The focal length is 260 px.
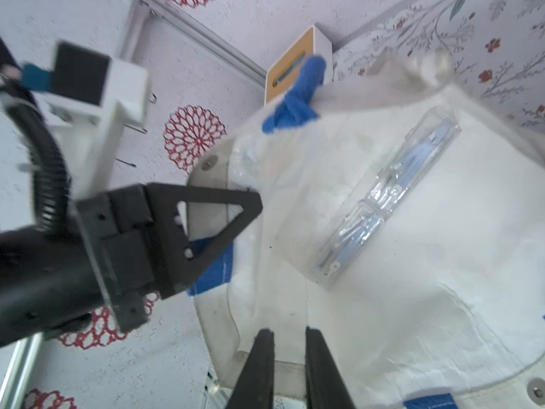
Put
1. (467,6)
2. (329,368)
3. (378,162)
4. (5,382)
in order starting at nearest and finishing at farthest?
(329,368) < (378,162) < (467,6) < (5,382)

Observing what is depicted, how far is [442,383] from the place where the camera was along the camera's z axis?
0.672 feet

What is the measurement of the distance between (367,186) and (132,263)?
0.205 m

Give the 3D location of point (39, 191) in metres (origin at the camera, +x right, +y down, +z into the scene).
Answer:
(-0.117, -0.006, 0.137)

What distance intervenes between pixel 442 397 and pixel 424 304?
2.67 inches

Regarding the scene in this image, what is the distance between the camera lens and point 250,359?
0.257ft

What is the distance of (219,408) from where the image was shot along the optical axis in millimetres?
624

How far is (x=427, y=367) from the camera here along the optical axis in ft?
0.702

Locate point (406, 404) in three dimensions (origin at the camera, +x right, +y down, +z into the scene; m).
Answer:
(0.117, 0.161, 0.214)

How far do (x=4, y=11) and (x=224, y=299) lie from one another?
64.1cm

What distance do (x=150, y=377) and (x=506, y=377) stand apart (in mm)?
688

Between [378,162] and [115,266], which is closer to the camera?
[115,266]

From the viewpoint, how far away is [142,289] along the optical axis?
14.2cm

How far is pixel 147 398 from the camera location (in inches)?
24.47

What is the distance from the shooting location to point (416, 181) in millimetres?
228

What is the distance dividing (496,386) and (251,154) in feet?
0.816

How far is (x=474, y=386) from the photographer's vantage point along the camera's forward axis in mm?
192

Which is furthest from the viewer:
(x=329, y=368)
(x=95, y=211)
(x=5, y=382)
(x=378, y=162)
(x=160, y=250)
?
(x=5, y=382)

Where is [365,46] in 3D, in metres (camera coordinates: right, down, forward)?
(0.190, -0.297, 0.499)

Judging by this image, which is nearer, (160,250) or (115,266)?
(115,266)

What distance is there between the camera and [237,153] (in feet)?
0.617

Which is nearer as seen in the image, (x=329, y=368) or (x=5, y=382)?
(x=329, y=368)

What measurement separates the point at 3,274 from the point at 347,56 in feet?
1.957
